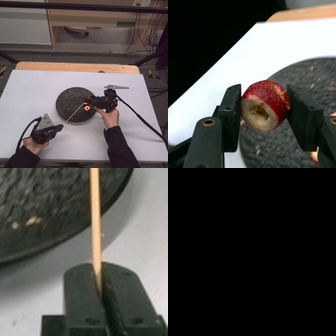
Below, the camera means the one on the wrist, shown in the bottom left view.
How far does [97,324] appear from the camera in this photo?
3.09 inches

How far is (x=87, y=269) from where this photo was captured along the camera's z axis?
0.353 ft

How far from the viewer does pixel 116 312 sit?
3.27 inches

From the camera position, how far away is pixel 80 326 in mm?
78

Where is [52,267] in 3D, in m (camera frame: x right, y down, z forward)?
(-0.016, 0.008, 0.187)

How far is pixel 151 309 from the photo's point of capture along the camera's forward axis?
0.083m

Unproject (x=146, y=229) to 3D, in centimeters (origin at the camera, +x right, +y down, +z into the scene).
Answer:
(3.3, -1.2, 20.8)

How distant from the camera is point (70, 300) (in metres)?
0.089

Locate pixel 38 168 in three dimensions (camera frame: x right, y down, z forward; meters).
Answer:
(-0.026, -0.047, 0.217)

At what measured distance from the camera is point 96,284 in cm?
9.7

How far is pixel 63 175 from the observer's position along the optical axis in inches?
8.34

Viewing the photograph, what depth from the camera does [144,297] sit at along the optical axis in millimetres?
88
